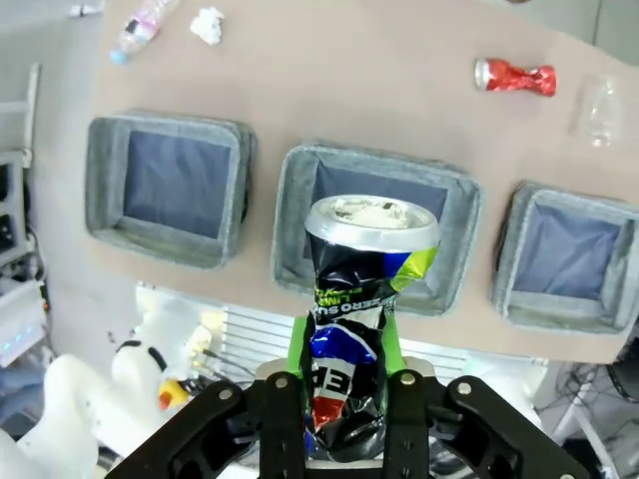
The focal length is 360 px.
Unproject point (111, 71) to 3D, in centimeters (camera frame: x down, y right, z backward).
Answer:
(-32.3, -39.6, -53.9)

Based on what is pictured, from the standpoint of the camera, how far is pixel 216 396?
9.8cm

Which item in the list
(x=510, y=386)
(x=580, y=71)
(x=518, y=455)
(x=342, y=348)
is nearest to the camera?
(x=518, y=455)

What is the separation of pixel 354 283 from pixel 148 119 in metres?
0.499

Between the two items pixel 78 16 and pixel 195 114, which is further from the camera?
pixel 78 16

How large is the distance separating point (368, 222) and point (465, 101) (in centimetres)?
48.2

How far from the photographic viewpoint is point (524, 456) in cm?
7.0

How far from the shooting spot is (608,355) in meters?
0.596

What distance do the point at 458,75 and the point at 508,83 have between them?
81 mm

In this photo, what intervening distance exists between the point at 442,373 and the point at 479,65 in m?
0.676

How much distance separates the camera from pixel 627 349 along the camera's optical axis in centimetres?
135.4

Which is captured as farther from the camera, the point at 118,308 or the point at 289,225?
the point at 118,308

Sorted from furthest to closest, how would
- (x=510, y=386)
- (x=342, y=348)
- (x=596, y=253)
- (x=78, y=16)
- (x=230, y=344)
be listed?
(x=78, y=16) > (x=230, y=344) > (x=510, y=386) > (x=596, y=253) > (x=342, y=348)

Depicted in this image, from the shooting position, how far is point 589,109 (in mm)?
467

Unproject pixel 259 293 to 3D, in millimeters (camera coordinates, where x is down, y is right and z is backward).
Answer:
(89, -115, -636)

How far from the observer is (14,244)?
63.86 inches

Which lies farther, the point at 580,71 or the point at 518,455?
the point at 580,71

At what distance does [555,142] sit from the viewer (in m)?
0.496

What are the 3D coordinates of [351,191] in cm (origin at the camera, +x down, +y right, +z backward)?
(-8.3, 4.5, -55.8)

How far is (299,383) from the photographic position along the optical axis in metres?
0.107

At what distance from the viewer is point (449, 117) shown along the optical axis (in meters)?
0.511

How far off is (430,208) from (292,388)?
1.624 ft

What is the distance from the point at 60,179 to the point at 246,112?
1724mm
